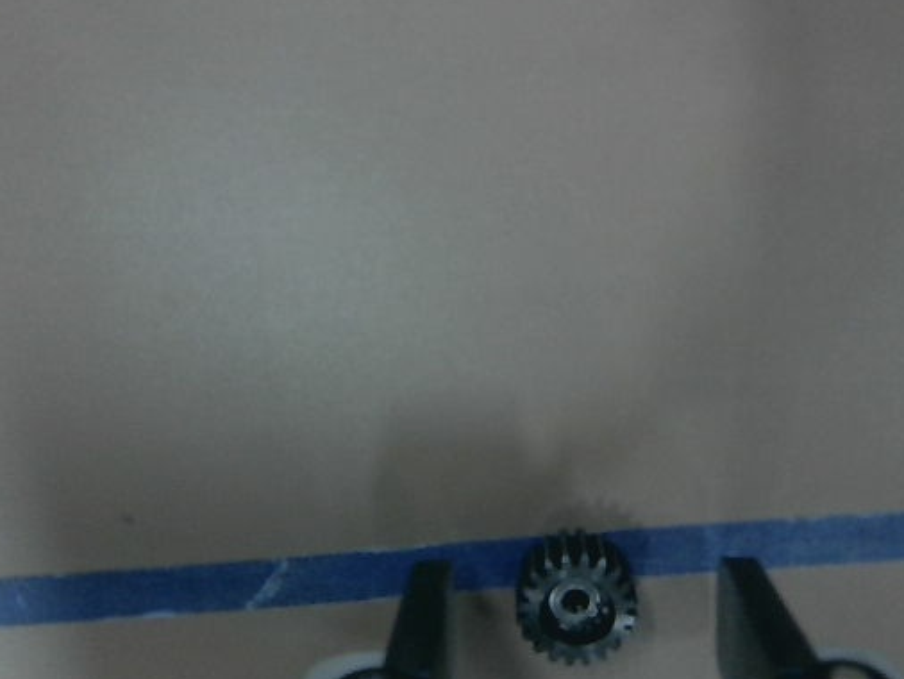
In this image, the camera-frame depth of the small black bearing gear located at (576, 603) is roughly 15.3 cm.
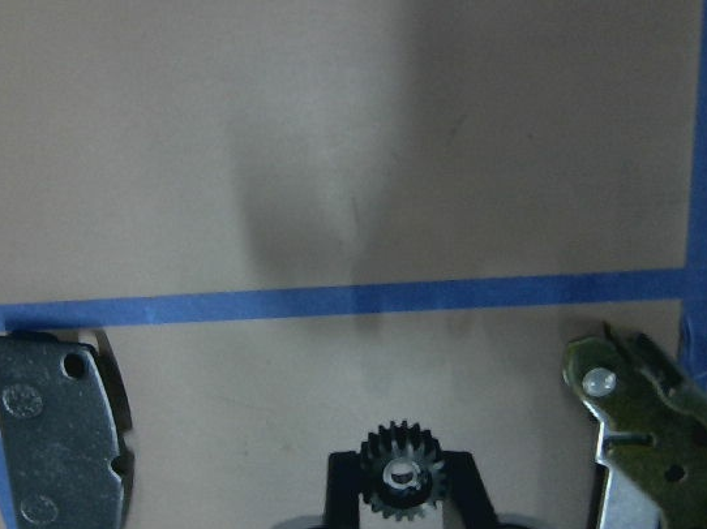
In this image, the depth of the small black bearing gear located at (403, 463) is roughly 14.7 cm.
